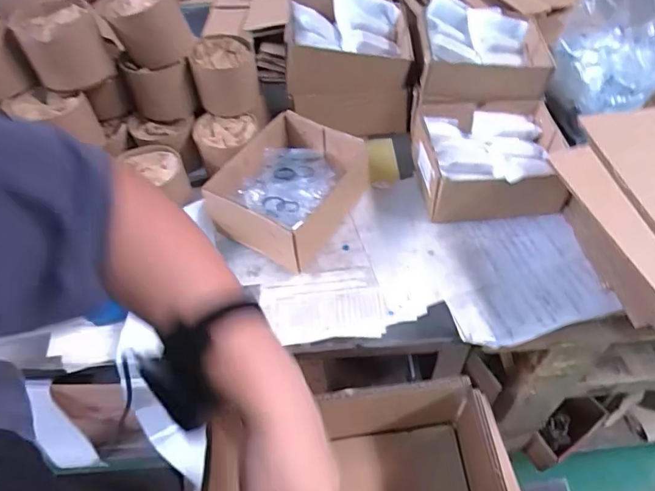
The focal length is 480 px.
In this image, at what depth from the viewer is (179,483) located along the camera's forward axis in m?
0.68

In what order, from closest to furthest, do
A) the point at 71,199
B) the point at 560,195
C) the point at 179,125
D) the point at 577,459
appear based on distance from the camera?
the point at 71,199 → the point at 560,195 → the point at 179,125 → the point at 577,459

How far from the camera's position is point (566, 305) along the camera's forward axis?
593 millimetres

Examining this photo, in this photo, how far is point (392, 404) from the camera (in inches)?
17.12

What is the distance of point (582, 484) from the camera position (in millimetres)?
1173

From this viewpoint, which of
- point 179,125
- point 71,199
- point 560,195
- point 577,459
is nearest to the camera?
point 71,199

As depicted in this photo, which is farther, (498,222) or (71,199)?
(498,222)

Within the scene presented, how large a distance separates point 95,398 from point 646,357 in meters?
0.90

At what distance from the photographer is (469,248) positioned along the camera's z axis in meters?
0.64

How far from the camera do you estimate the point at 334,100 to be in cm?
70.4

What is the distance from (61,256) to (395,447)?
1.159 ft

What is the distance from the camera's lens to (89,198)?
0.29 metres

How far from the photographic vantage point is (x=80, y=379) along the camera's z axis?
78.2cm

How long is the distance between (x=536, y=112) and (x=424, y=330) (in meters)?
0.38

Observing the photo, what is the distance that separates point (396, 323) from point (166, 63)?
0.47 metres

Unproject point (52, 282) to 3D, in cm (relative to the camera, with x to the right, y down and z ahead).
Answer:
(-16.4, 2.1, 30.4)

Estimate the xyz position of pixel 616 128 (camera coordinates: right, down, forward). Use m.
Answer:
(0.359, -0.146, 0.562)

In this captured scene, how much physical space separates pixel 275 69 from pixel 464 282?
0.52 meters

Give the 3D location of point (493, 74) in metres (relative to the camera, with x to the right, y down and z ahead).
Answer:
(0.240, -0.247, 0.662)

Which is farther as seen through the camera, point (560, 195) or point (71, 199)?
point (560, 195)

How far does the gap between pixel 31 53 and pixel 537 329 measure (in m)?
0.72

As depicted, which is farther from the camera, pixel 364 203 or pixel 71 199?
pixel 364 203

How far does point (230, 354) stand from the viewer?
12.60 inches
